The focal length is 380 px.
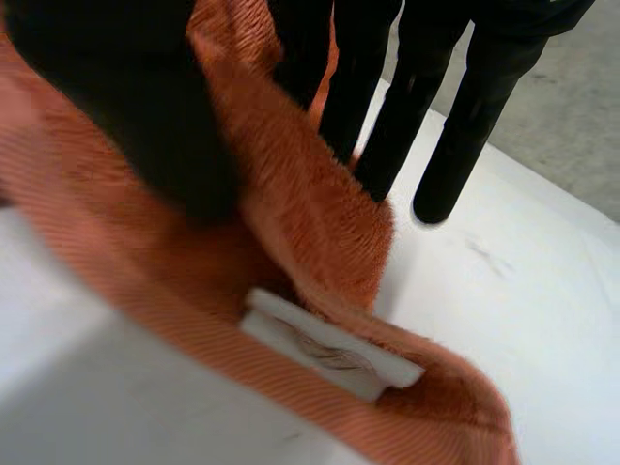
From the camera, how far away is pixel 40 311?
0.358 feet

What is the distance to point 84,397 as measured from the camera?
0.322ft

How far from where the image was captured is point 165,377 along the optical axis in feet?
0.364

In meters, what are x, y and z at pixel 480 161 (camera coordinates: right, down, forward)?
(0.209, -0.082, 0.459)

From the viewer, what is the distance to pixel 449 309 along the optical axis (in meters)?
0.194

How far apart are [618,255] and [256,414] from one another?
17.77 inches

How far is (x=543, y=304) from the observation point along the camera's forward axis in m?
0.240

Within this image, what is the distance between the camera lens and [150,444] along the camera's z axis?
0.318 ft

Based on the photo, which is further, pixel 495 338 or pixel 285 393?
pixel 495 338

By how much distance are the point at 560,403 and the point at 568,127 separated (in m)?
0.492

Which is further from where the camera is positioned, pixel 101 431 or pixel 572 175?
pixel 572 175

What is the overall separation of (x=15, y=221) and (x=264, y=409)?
4.05 inches

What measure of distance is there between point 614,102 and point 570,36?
10.6 centimetres

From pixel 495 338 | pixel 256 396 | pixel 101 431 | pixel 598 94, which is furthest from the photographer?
pixel 598 94

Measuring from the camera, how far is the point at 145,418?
0.332 ft

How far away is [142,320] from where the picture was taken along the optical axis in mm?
120

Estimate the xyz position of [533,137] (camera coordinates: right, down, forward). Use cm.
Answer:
(33.2, -13.6, 55.6)
